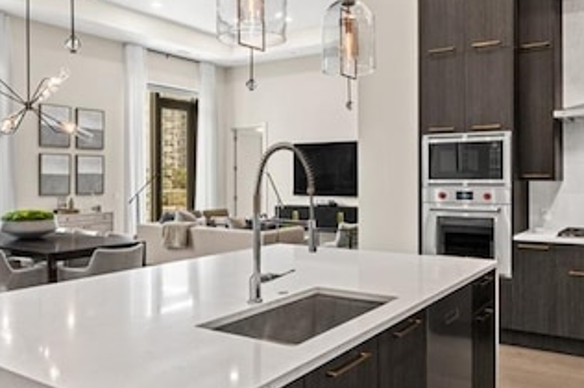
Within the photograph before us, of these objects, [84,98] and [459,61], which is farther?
[84,98]

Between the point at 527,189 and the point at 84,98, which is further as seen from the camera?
the point at 84,98

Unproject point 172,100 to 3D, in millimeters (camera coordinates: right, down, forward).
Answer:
(-2018, -1608, 9785)

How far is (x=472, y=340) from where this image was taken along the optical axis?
2.56 meters

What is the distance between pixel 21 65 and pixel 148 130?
2.32 metres

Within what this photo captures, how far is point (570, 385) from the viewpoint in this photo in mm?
3401

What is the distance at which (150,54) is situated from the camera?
9070 mm

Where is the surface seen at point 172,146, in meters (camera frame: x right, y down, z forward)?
(-2.02, -0.82, 9.83)

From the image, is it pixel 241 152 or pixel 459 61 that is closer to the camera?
pixel 459 61

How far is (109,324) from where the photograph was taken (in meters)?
1.72

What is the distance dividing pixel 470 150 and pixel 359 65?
157 centimetres

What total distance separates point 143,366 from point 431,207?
3318 mm

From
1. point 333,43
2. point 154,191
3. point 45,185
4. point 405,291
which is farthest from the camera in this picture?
point 154,191

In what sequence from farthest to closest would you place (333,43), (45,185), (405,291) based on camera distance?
(45,185) > (333,43) > (405,291)

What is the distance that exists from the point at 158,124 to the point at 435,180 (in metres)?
6.29

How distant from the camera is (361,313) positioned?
7.02 ft

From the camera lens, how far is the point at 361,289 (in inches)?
86.6

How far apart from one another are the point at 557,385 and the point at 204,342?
107 inches

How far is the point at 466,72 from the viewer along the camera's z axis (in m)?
4.17

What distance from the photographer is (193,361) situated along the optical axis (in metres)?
1.40

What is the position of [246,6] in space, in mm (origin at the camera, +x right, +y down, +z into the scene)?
(-187, -793, 2382)

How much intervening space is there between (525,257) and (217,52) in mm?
6812

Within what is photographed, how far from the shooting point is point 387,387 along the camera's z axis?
1.82 m
